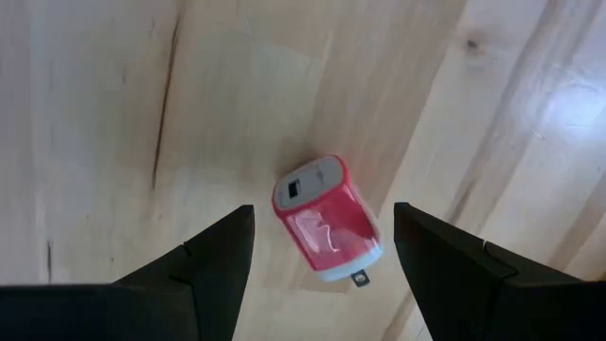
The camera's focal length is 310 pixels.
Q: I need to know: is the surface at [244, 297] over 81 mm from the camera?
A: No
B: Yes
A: B
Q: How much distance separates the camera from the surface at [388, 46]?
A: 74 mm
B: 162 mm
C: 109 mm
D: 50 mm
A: C
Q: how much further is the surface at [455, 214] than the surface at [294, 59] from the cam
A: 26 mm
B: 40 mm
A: B
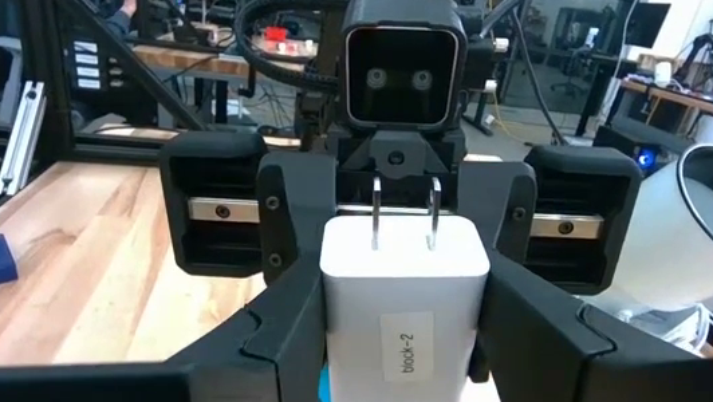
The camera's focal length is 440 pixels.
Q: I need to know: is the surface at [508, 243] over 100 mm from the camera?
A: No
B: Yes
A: B
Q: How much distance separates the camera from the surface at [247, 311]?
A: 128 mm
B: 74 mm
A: B
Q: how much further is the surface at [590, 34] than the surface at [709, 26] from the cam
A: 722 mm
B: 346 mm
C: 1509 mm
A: A
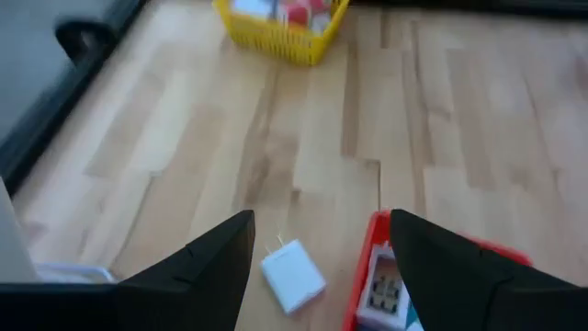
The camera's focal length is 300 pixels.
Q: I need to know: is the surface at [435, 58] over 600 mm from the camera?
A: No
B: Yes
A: A
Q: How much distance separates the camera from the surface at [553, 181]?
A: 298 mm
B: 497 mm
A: A
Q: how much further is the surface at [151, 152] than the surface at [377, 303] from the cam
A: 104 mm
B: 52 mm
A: A
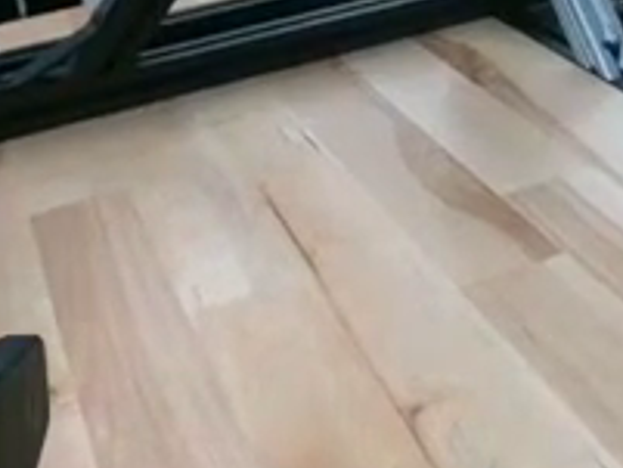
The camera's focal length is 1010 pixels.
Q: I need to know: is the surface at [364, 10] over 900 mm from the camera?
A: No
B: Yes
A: A
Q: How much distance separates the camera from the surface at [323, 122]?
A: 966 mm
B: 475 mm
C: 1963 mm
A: B
